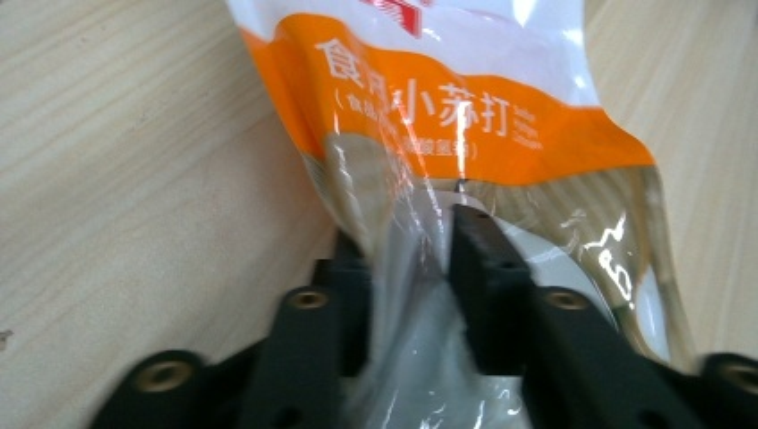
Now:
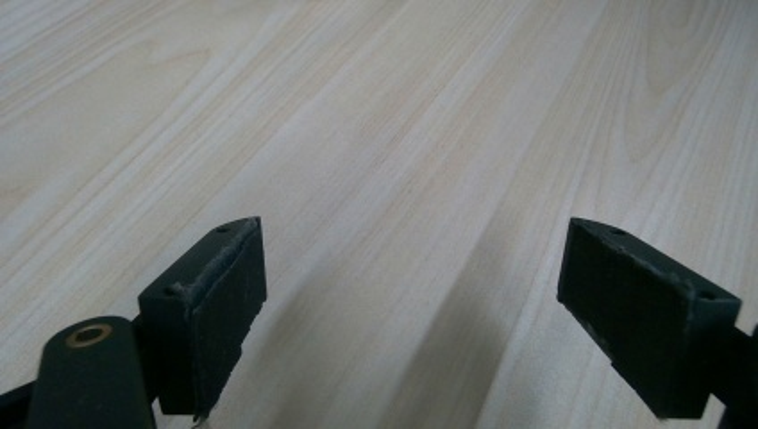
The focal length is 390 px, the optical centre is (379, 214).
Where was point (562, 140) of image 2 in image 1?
[728, 154]
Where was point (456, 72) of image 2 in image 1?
[649, 82]
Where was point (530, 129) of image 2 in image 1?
[706, 141]
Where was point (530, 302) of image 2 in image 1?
[723, 277]
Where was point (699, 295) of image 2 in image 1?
on the gripper
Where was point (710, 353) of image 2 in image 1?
on the gripper
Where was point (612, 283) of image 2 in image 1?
on the gripper
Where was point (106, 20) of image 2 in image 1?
out of view
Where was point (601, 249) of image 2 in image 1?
on the gripper
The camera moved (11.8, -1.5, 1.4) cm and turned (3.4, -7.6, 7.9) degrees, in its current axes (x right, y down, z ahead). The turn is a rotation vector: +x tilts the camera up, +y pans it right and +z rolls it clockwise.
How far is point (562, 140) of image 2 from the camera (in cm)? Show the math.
Match in image 1: (728, 154)
Lens distortion: small
Corrected for the turn = (728, 154) rotated by (-3.4, 7.6, -7.9) degrees = (817, 113)
Shift in x = 817 - 562 = 255 px
Pixels from centre = 817 - 379 = 438 px
Depth = (focal length · move right - pixels from centre · move ahead) / shift = (390 · 11.8 - 438 · 1.4) / 255 = (4602 - 613.2) / 255 = 3988.8 / 255 = 15.6 cm
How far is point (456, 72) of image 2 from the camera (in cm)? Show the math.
Match in image 1: (649, 82)
Lens distortion: small
Corrected for the turn = (649, 82) rotated by (-3.4, 7.6, -7.9) degrees = (704, 53)
Shift in x = 704 - 456 = 248 px
Pixels from centre = 704 - 379 = 325 px
Depth = (focal length · move right - pixels from centre · move ahead) / shift = (390 · 11.8 - 325 · 1.4) / 248 = (4602 - 455) / 248 = 4147 / 248 = 16.7 cm
